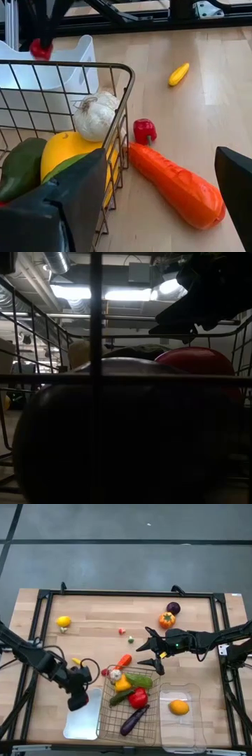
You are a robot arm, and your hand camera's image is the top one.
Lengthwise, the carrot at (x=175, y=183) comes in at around 4.8 inches.
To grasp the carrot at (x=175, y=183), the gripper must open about 1.5 inches.
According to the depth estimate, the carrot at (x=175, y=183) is 9.1 inches from the camera.
